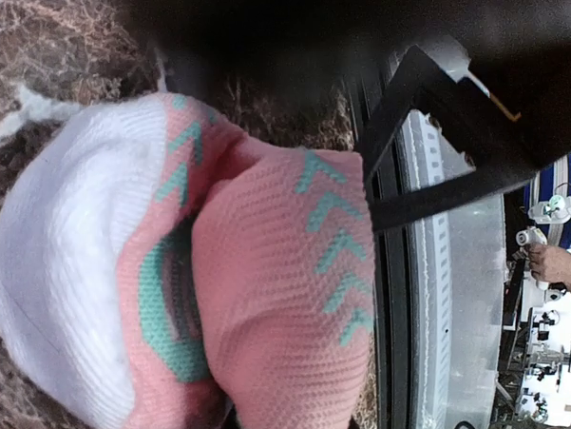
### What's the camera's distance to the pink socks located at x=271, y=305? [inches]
Looks like 2.5 inches.

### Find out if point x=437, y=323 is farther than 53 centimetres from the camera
no

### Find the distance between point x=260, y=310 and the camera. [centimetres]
Maybe 6.3 centimetres.

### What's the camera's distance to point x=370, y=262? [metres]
I'd estimate 0.068 metres.

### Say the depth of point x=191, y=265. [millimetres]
75 millimetres or so.

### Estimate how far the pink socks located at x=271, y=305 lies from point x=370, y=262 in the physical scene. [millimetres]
About 23 millimetres, straight-line.

